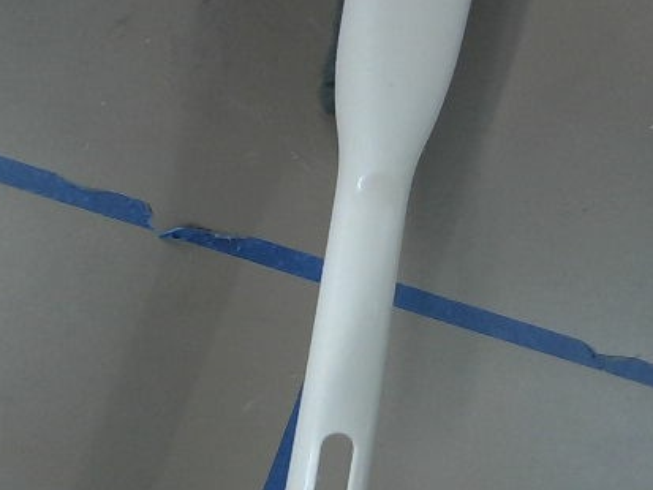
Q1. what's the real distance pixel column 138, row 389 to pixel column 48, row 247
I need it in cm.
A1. About 6.7 cm apart.

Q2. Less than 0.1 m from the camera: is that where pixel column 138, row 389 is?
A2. no

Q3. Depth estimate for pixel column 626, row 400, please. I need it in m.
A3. 0.316 m.

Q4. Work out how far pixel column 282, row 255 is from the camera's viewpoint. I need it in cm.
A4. 28.7 cm from the camera.

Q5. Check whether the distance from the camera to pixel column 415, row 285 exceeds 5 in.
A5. yes

